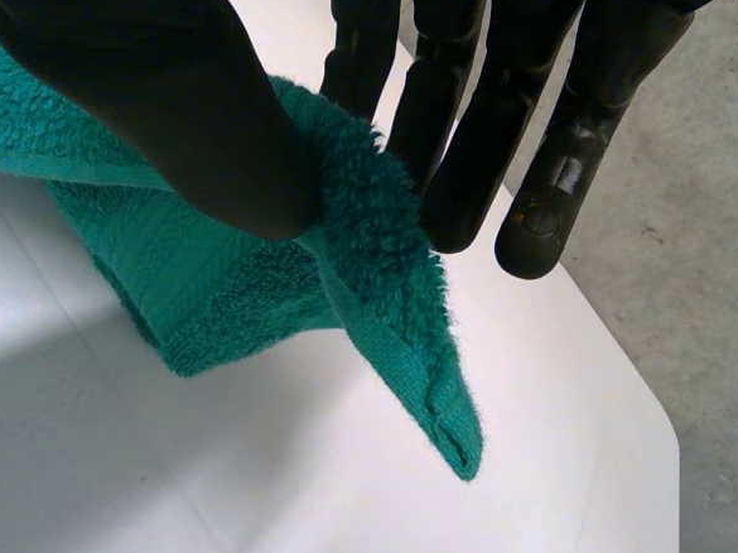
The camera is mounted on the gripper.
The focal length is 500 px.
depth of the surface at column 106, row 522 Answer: 17.7 centimeters
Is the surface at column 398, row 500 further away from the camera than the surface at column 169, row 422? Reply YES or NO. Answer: YES
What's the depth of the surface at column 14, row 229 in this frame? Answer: 20.5 centimeters
